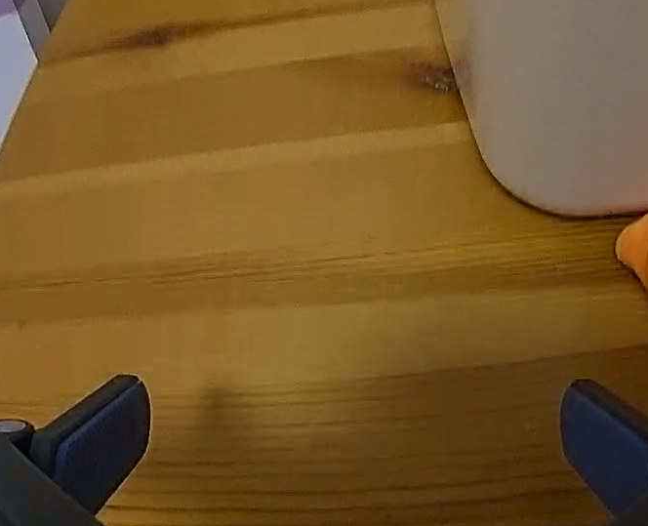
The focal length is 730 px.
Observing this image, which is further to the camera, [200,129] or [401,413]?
[200,129]

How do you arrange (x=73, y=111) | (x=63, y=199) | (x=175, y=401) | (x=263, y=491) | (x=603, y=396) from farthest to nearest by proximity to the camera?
(x=73, y=111)
(x=63, y=199)
(x=175, y=401)
(x=263, y=491)
(x=603, y=396)

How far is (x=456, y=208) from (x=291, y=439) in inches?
3.55

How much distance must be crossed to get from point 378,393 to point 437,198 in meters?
0.071

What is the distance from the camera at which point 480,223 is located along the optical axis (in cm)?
22.2

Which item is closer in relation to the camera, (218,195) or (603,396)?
(603,396)

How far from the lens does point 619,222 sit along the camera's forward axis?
0.212 meters

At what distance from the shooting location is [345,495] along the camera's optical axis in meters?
0.177

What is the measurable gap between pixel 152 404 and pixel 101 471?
8.4 cm

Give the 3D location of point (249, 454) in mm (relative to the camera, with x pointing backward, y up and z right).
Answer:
(-188, -51, -20)

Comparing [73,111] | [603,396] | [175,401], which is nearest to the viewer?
[603,396]

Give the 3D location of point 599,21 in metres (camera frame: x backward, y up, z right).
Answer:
(-0.145, 0.052, 0.060)

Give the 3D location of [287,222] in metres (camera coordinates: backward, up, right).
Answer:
(-0.235, 0.013, -0.012)

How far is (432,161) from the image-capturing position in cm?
24.1

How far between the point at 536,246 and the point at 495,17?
0.252ft

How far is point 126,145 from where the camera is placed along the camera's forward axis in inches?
10.79

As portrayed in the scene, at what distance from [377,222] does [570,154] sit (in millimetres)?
68

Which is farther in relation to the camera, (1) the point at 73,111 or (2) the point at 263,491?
(1) the point at 73,111

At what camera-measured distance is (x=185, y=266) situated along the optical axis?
0.760 feet

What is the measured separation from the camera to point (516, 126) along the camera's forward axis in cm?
18.7

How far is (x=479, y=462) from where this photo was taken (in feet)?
0.578

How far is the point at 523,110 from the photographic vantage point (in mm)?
181

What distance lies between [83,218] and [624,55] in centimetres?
18.8
